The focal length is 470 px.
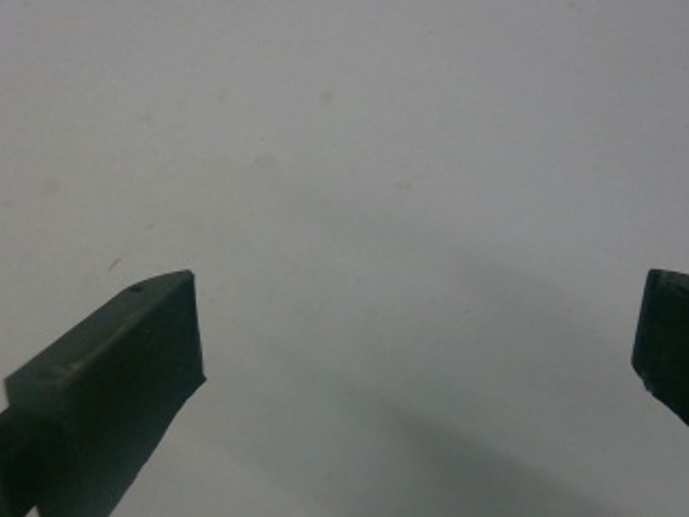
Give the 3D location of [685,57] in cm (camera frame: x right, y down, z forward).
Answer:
(16.4, -9.7, 21.4)

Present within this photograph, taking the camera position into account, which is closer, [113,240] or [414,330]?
[414,330]

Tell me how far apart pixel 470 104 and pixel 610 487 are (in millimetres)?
158

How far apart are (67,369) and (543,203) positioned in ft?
0.56

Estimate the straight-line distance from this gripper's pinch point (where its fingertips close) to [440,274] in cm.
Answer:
6.1

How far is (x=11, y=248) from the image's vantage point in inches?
7.35

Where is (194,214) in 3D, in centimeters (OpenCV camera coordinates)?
(-5.9, -1.7, 18.9)

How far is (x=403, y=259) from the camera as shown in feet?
0.57

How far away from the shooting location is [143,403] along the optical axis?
7.5 centimetres

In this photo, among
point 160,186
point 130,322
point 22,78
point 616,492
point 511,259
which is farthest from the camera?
point 22,78

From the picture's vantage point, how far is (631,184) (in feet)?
0.60

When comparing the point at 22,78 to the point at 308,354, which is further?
the point at 22,78

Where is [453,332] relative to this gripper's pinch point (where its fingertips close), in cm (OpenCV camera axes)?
(2.2, 1.9, 4.8)

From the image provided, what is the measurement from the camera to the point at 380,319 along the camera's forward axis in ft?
0.54

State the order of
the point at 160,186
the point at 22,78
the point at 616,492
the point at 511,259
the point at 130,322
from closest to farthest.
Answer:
the point at 130,322 < the point at 616,492 < the point at 511,259 < the point at 160,186 < the point at 22,78

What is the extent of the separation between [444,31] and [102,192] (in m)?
0.18

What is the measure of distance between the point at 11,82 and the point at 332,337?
203 millimetres

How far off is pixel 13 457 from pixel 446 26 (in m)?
0.24

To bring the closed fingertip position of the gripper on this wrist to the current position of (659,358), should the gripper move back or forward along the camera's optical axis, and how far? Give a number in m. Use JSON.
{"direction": "back", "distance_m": 0.029}

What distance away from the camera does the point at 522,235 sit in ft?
0.57

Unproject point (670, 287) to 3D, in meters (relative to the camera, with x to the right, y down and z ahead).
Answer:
(0.058, 0.005, 0.079)

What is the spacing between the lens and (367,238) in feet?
0.59

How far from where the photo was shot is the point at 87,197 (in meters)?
0.20

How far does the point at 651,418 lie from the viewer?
0.464ft

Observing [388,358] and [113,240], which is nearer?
[388,358]

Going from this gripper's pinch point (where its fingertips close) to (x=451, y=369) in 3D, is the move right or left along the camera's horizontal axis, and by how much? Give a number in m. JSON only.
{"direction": "right", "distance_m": 0.020}

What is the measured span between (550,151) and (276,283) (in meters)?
0.12
